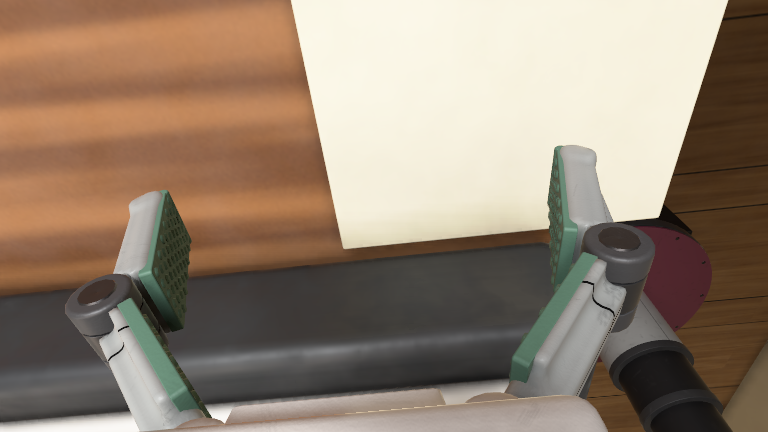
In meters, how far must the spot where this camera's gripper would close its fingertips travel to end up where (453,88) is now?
0.109

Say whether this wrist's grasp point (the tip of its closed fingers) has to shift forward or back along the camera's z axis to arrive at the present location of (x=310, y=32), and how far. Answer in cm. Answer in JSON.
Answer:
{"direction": "forward", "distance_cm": 5.7}

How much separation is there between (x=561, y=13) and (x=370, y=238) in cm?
17.4

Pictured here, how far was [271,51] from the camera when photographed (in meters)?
0.228

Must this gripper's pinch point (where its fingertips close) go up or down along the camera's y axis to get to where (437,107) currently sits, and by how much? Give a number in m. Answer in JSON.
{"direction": "up", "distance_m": 0.054}

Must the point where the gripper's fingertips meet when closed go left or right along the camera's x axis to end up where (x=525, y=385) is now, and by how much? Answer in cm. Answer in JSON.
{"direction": "right", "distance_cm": 3.6}

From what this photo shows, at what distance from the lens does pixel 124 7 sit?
214mm

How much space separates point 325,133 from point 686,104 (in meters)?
0.210

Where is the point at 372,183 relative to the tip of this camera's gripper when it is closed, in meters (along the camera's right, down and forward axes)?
(0.001, -0.013, 0.108)

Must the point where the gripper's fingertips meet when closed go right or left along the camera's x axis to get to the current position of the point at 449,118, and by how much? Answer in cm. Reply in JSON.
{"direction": "right", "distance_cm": 4.6}

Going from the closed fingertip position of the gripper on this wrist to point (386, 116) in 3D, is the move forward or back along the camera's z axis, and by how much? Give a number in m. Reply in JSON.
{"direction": "forward", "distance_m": 0.084}

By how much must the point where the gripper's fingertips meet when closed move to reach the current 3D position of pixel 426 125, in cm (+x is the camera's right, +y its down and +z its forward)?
(3.3, -4.5, 8.7)

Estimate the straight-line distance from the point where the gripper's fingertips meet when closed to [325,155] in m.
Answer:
0.105

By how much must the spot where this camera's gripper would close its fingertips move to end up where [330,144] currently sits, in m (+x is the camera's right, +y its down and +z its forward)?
(-0.024, -0.035, 0.093)

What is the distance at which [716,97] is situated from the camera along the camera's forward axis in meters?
1.014

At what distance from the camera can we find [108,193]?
27.5cm

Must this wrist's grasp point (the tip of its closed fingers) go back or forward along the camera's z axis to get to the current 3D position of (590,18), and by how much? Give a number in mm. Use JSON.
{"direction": "forward", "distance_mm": 57}

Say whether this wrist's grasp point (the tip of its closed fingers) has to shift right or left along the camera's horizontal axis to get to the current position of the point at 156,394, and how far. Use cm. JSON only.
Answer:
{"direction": "left", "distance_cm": 3.6}

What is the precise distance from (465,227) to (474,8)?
13.7cm

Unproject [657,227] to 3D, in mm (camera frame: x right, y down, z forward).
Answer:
(594, 25, 909)
